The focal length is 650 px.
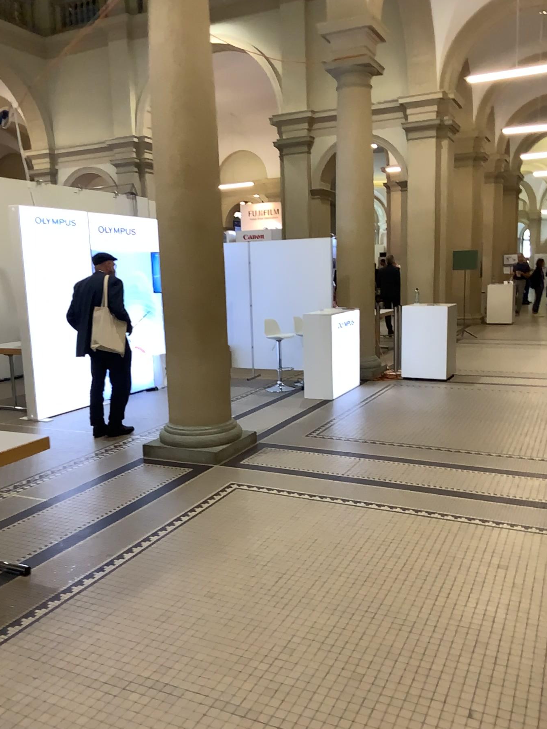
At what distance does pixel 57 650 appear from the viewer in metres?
2.66

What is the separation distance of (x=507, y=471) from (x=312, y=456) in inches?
55.8

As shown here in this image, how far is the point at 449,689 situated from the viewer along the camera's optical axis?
2329 millimetres

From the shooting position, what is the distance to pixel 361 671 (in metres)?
2.45

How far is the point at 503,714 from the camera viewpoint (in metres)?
2.20

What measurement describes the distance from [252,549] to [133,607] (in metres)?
0.79

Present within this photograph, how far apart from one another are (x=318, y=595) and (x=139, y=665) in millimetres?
895

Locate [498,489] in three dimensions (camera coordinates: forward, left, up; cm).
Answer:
(425, -148, -83)

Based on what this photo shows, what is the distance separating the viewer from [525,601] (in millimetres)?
2913

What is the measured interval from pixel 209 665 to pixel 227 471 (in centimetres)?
233

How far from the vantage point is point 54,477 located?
4.85 metres

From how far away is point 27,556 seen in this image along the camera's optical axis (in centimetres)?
355

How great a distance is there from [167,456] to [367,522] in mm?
1784

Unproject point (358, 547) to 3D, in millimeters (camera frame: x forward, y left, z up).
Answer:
(3545, -467, -1010)

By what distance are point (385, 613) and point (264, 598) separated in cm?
57

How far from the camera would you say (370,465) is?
4760 mm

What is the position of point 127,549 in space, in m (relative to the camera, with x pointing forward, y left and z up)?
(3.59, 0.81, -1.04)

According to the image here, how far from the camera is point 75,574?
332 centimetres
